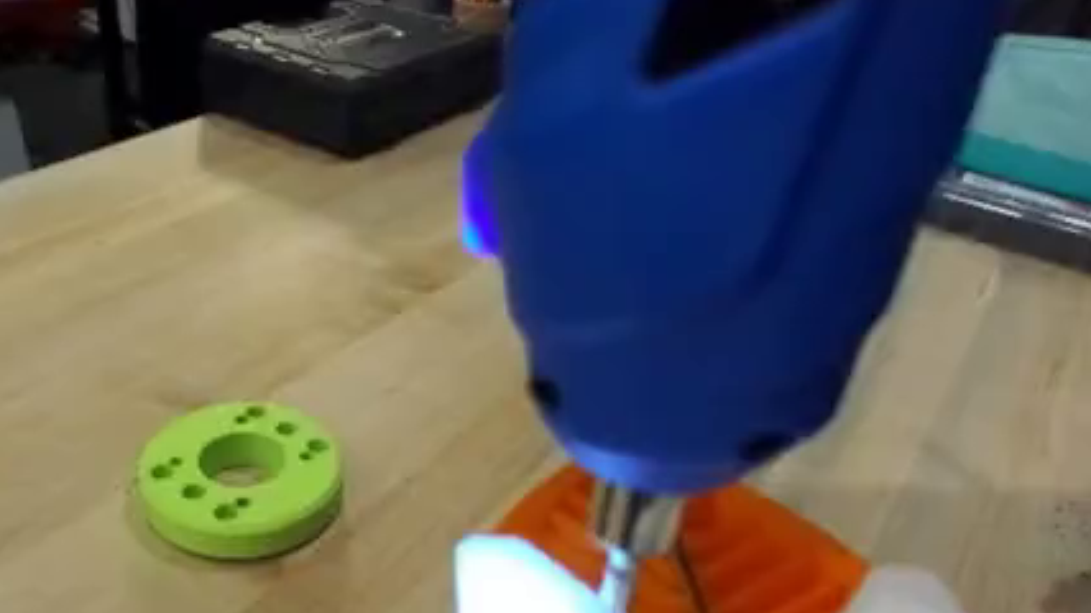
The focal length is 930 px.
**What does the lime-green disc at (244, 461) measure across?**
Something like 8.6cm.

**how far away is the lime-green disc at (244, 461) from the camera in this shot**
It's roughly 42.9cm from the lens.

